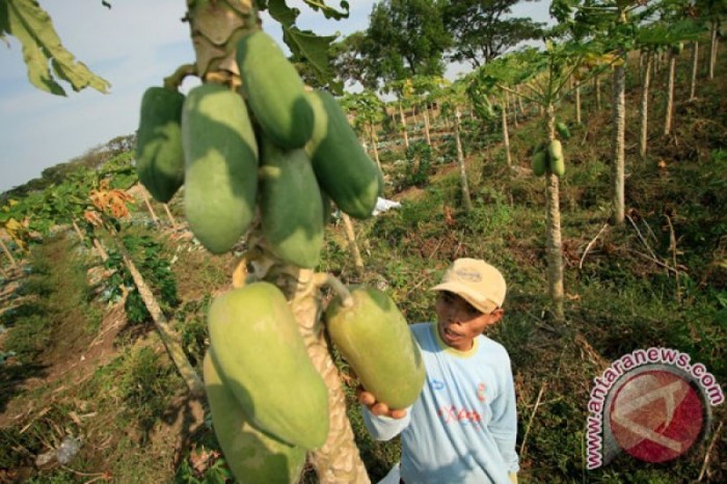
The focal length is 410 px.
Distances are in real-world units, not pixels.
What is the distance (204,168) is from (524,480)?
3.75 metres

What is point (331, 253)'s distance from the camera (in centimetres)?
818

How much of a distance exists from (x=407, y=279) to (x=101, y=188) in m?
4.87

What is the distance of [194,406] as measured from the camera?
18.0 feet

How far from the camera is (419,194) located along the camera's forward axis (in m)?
12.6

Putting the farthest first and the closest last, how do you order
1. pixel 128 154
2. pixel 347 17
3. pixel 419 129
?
1. pixel 419 129
2. pixel 128 154
3. pixel 347 17

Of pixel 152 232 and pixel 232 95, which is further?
pixel 152 232

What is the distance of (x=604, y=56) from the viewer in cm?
476

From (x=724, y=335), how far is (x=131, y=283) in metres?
8.49

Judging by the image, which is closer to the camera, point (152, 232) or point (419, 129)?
point (152, 232)

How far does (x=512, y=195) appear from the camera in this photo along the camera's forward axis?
952 centimetres

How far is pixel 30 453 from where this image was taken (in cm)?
555

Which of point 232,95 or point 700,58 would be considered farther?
point 700,58

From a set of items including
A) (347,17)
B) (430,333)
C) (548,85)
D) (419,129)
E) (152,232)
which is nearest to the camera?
(347,17)

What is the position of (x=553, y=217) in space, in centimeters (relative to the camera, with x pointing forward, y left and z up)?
(467, -215, 28)

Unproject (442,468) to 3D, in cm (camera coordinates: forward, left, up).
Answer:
(206, -40, -113)

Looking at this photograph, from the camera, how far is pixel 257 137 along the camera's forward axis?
0.98 m

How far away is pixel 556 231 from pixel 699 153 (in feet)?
18.5

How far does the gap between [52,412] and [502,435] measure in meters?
6.72

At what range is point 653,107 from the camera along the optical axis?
39.8 ft

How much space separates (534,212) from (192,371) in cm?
694

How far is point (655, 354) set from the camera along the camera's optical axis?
12.4 ft

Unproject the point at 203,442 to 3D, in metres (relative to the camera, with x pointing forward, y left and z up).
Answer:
(4.22, 1.64, -2.05)
